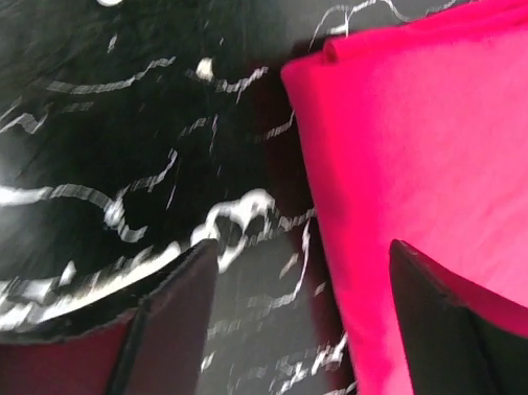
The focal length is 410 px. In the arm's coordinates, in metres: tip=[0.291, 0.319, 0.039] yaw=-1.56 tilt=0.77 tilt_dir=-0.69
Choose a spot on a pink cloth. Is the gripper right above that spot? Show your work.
Pink cloth: at (454, 126)
Spot straight below the gripper: (266, 226)
Offset right in the image ≈ 0.075 m
Offset up in the image ≈ 0.038 m
Image right, in the arm's axes = (cos(yaw), sin(yaw)) = (cos(-1.56), sin(-1.56)) = (0.011, -1.000)
Image up, in the arm's axes = (-sin(yaw), cos(yaw)) = (1.000, 0.011)
Move = offset right · image right + offset up · image up = 0.075 · (0.011, -1.000) + 0.038 · (1.000, 0.011) = (0.039, -0.075) m
New position = tip + move = (0.291, 0.319) + (0.039, -0.075) = (0.330, 0.244) m
Length of the move = √(0.039² + (-0.075)²) = 0.085 m
Lined up (within 0.02 m)? 0.085 ≥ 0.02, so no
